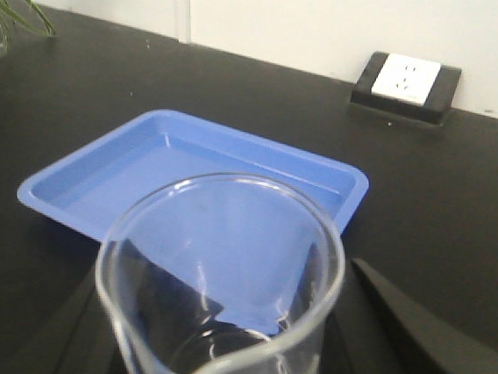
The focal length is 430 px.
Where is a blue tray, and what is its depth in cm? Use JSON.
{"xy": [165, 147], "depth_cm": 60.7}
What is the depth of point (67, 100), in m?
0.730
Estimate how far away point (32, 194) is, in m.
0.467
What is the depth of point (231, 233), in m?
0.135
